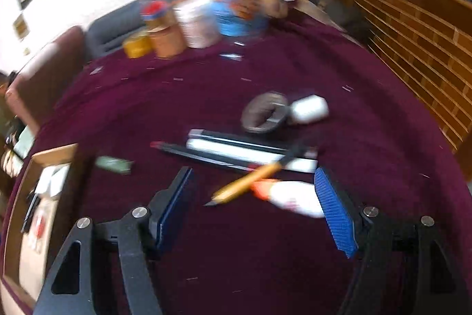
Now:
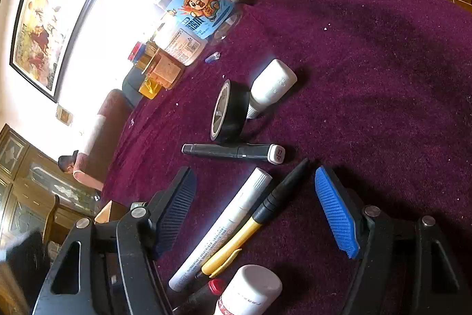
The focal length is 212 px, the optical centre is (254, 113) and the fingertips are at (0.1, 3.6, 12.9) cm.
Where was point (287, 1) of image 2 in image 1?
[320, 51]
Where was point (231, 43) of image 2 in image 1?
[255, 54]
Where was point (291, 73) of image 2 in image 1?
[326, 111]
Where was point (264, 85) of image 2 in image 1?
[304, 109]
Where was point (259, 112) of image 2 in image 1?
[289, 125]
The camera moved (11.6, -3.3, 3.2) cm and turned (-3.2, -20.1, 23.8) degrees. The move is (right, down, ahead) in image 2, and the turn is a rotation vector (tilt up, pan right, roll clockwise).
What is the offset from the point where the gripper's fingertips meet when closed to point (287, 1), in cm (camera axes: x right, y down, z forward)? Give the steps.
In image 1: (320, 51)
Lens distortion: large, but it has little effect on this depth
Corrected for the turn = (320, 51) rotated by (3.2, 20.1, -23.8) degrees = (373, -17)
Parallax in x = 373 - 287 = 86 px
Pixels from centre = 373 - 254 = 119 px
Depth = (focal length * move right - pixels from centre * move ahead) / parallax = (212 * 11.6 - 119 * 3.2) / 86 = (2459.2 - 380.8) / 86 = 2078.4 / 86 = 24.2 cm
Right of the camera ~ 4.2 cm
Down from the camera ~ -14.3 cm
From the fingertips = (right, down, depth) - fingertips = (4.2, -14.3, 24.2) - (0.1, 3.6, 12.9) = (4.1, -17.9, 11.3) cm
Between the fingers? no
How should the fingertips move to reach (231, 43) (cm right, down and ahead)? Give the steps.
In image 1: (255, 54)
Lens distortion: small
Corrected for the turn = (255, 54) rotated by (3.2, 20.1, -23.8) degrees = (302, 27)
Parallax in x = 302 - 231 = 71 px
Pixels from centre = 302 - 254 = 48 px
Depth = (focal length * move right - pixels from centre * move ahead) / parallax = (212 * 11.6 - 48 * 3.2) / 71 = (2459.2 - 153.6) / 71 = 2305.6 / 71 = 32.5 cm
Right of the camera ~ -3.8 cm
Down from the camera ~ -11.3 cm
From the fingertips = (right, down, depth) - fingertips = (-3.8, -11.3, 32.5) - (0.1, 3.6, 12.9) = (-3.9, -14.9, 19.6) cm
Between the fingers? no
